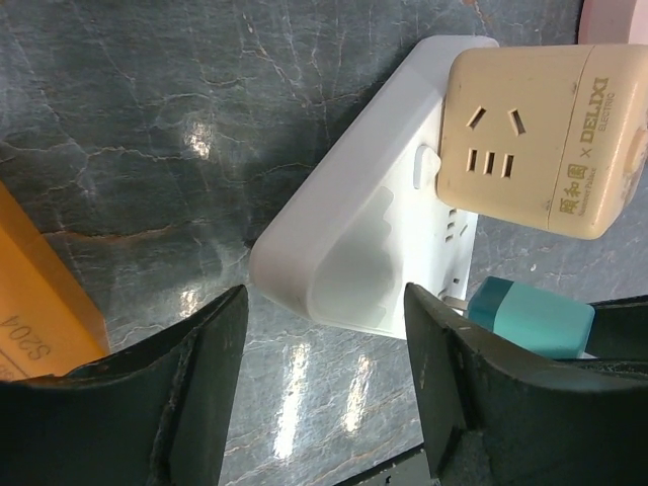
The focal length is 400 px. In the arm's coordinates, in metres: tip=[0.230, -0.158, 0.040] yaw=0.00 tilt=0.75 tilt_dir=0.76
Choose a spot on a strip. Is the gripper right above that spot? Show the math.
Strip: at (354, 254)
Where the gripper would land: (325, 294)
Gap right in the image ≈ 0.003 m
Gap up in the image ≈ 0.020 m
Image right, in the arm's axes = (cos(yaw), sin(yaw)) = (cos(0.00), sin(0.00)) = (1.000, 0.000)
Image up, in the arm's axes = (-sin(yaw), cos(yaw)) = (0.000, 1.000)
Move = gap right × image right + gap up × image up = 0.003 × (1.000, 0.000) + 0.020 × (0.000, 1.000) = (0.003, 0.020) m
New position = tip + move = (0.230, -0.158) + (0.003, 0.020) = (0.233, -0.138) m
Distance to move = √(0.003² + 0.020²) = 0.02022 m
Lined up (within 0.02 m)? 0.02022 ≥ 0.02, so no
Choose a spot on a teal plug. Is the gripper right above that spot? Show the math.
Teal plug: at (532, 317)
Where the gripper would land: (325, 294)
Gap right in the image ≈ 0.069 m
Gap up in the image ≈ -0.012 m
Image right, in the arm's axes = (cos(yaw), sin(yaw)) = (cos(0.00), sin(0.00)) = (1.000, 0.000)
Image up, in the arm's axes = (-sin(yaw), cos(yaw)) = (0.000, 1.000)
Move = gap right × image right + gap up × image up = 0.069 × (1.000, 0.000) + (-0.012) × (0.000, 1.000) = (0.069, -0.012) m
New position = tip + move = (0.230, -0.158) + (0.069, -0.012) = (0.299, -0.170) m
Distance to move = √(0.069² + (-0.012)²) = 0.070 m
Lined up (within 0.02 m)? 0.070 ≥ 0.02, so no
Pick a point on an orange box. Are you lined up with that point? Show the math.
Orange box: at (41, 294)
Where the gripper would land: (325, 294)
Gap right in the image ≈ -0.084 m
Gap up in the image ≈ 0.025 m
Image right, in the arm's axes = (cos(yaw), sin(yaw)) = (cos(0.00), sin(0.00)) = (1.000, 0.000)
Image up, in the arm's axes = (-sin(yaw), cos(yaw)) = (0.000, 1.000)
Move = gap right × image right + gap up × image up = -0.084 × (1.000, 0.000) + 0.025 × (0.000, 1.000) = (-0.084, 0.025) m
New position = tip + move = (0.230, -0.158) + (-0.084, 0.025) = (0.146, -0.133) m
Distance to move = √((-0.084)² + 0.025²) = 0.088 m
Lined up (within 0.02 m)? 0.088 ≥ 0.02, so no
